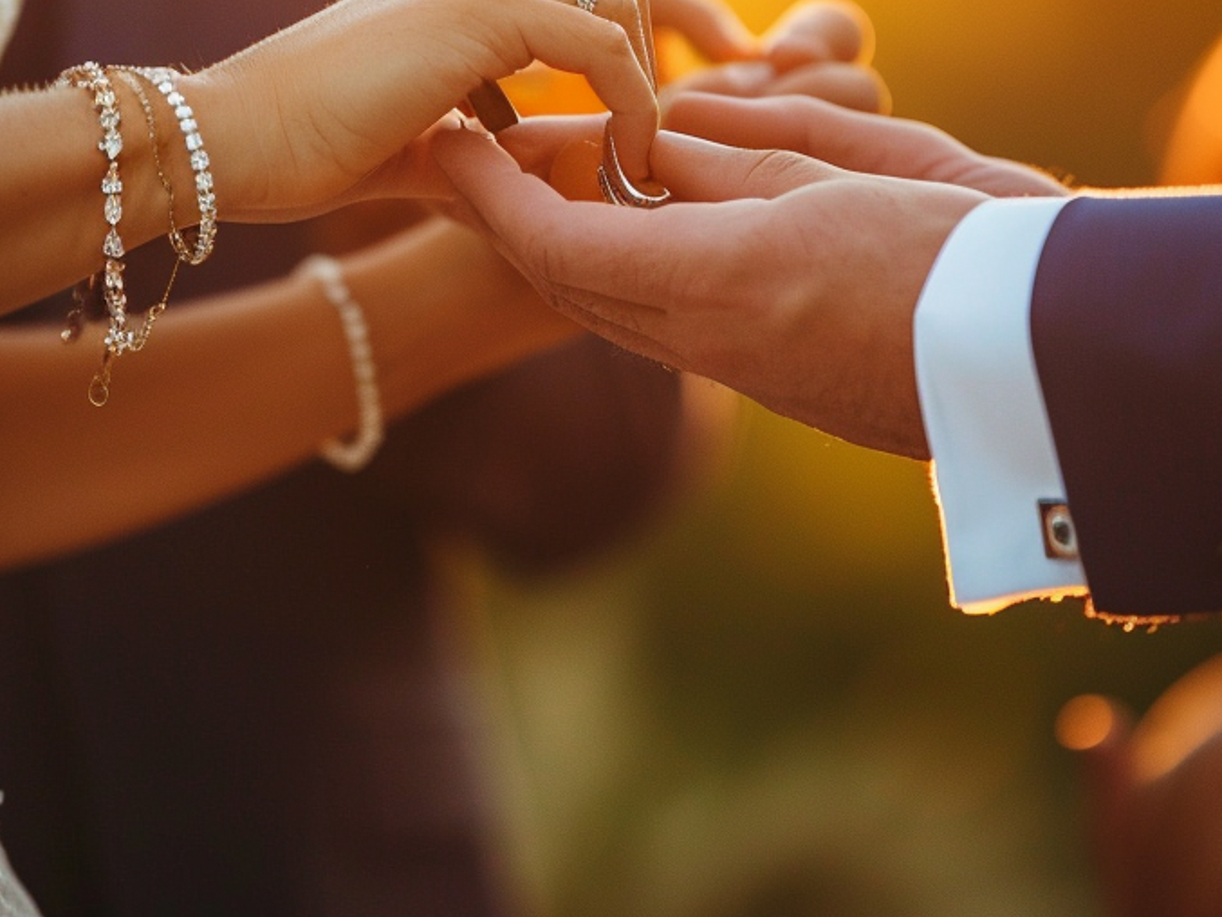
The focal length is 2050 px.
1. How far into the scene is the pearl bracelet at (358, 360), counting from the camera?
63.7 cm
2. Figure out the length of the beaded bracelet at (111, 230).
7.5 cm
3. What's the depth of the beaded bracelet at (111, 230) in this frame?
45.3 cm
